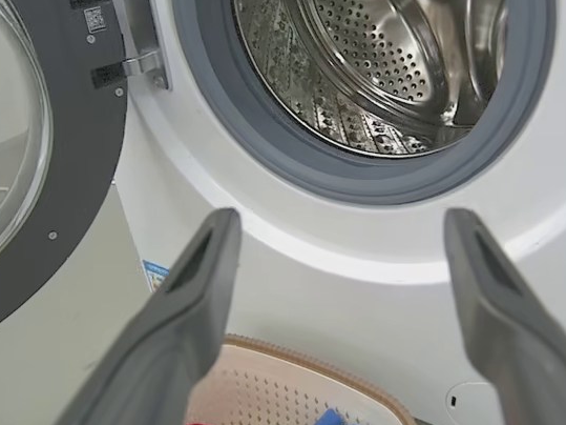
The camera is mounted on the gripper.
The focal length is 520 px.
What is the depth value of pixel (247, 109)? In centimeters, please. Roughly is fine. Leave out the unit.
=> 54
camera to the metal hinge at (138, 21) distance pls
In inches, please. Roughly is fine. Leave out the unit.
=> 20
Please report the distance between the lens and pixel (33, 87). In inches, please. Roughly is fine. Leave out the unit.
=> 18
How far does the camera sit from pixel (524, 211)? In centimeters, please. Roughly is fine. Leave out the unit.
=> 42
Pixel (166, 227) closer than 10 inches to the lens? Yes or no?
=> no
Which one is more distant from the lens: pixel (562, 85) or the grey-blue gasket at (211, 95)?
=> grey-blue gasket at (211, 95)
